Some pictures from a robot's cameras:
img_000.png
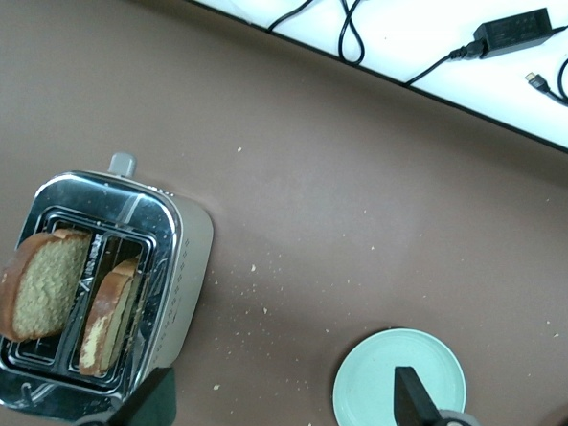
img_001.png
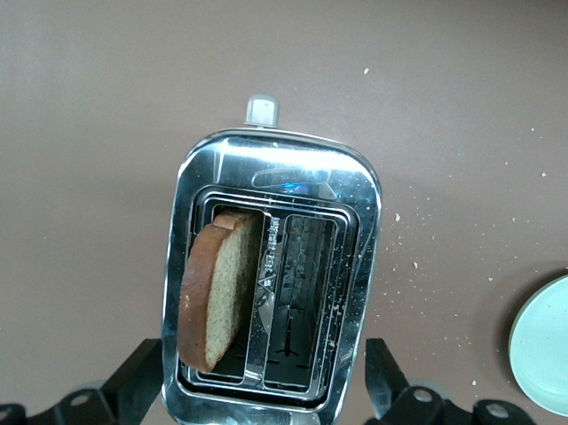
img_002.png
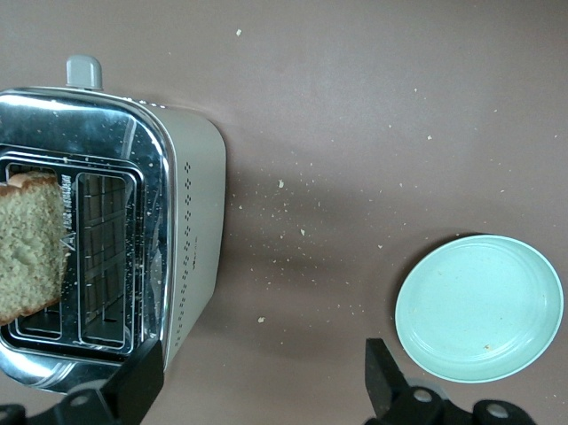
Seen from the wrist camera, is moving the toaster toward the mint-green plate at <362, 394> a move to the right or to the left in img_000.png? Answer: right
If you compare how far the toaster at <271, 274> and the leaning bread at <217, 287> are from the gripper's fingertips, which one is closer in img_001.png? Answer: leaning bread
